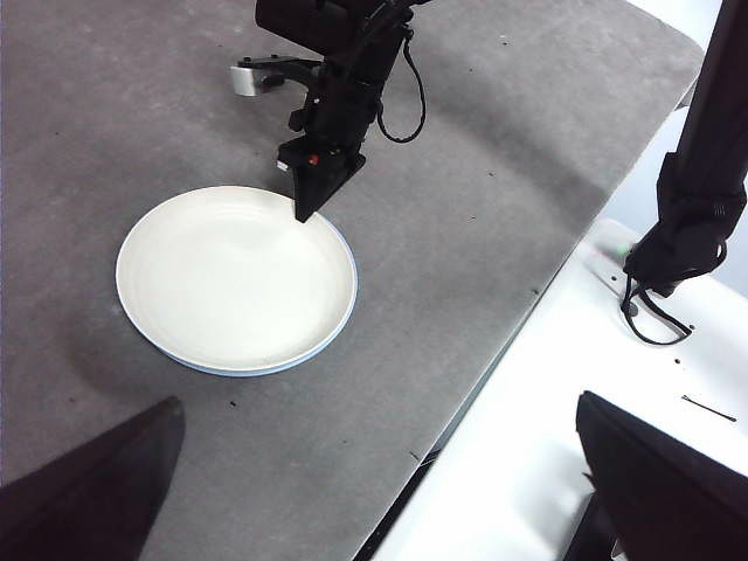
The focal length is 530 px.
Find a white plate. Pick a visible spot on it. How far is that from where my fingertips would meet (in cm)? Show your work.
Where the fingertips would meet: at (387, 408), depth ≈ 12.3 cm
White plate: at (240, 289), depth ≈ 49.8 cm
Ahead = object depth − fingertip depth = 49.8 − 12.3 = 37.5 cm
Right of the fingertips ≈ -13.5 cm
Down from the fingertips ≈ -2.2 cm
Straight-line distance = √(ahead² + right² + down²) = √(37.5² + (-13.5)² + (-2.2)²) = 39.9 cm
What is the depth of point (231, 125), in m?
0.604
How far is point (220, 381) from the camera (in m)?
0.452
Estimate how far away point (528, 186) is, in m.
0.635
